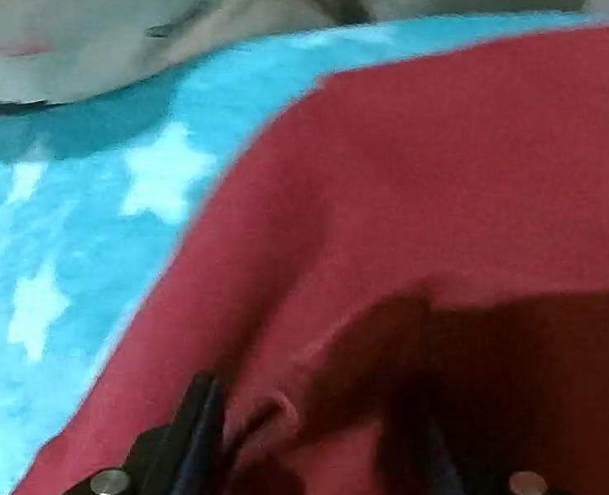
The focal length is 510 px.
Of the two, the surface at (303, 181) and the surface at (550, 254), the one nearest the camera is the surface at (550, 254).
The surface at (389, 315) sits 13 cm from the camera.
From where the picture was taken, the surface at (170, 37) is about 26 cm away.
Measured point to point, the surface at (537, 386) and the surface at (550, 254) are 3 cm apart.
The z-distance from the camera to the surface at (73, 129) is 28 cm.
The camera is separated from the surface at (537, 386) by 11 cm.
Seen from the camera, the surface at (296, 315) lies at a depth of 14 cm.
